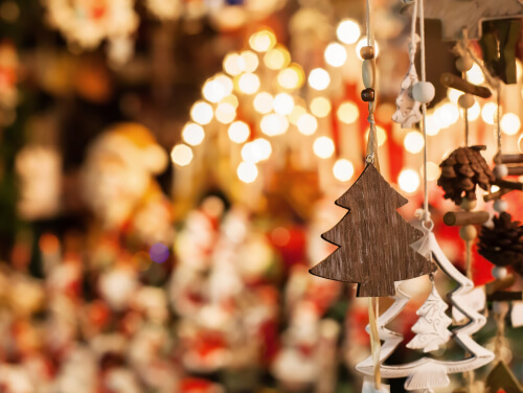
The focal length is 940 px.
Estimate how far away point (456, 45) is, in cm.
71.5
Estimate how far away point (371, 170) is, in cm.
63.0
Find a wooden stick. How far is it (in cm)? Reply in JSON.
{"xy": [463, 86], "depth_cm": 70.0}
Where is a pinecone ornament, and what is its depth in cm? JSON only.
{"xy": [464, 174], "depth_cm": 68.0}
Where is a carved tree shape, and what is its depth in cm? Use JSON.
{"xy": [372, 239], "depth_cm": 62.5}
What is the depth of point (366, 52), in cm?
65.5
